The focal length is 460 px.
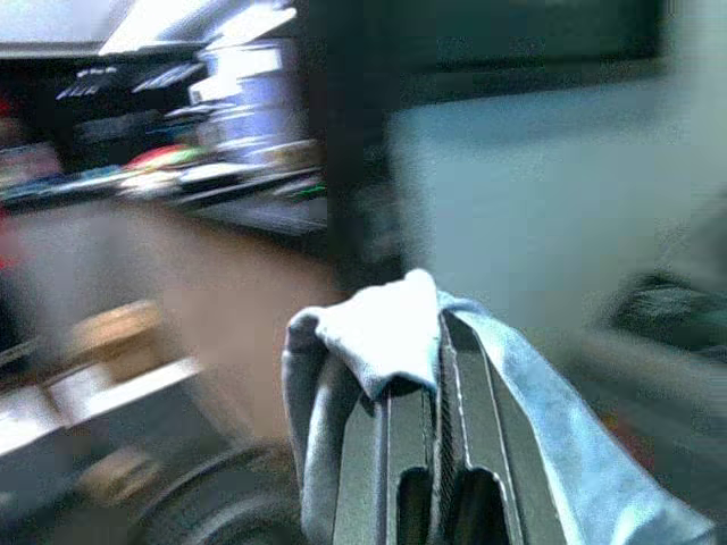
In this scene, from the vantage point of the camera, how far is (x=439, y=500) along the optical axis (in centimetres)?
7.1

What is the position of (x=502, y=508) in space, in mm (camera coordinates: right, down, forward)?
(18, 32, 63)

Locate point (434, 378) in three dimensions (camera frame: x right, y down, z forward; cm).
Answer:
(1.1, 1.8, 8.1)

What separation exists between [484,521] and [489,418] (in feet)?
0.05

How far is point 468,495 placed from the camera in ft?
0.22

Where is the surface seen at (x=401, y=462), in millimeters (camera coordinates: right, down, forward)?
(5, 28, 68)

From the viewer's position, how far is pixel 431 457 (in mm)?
71

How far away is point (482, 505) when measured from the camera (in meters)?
0.07

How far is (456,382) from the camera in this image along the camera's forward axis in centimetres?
7.8

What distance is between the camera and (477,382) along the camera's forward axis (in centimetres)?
7.9

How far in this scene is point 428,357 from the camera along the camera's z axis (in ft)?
0.27

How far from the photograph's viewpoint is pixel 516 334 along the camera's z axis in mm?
107

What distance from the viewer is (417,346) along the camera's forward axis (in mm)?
83
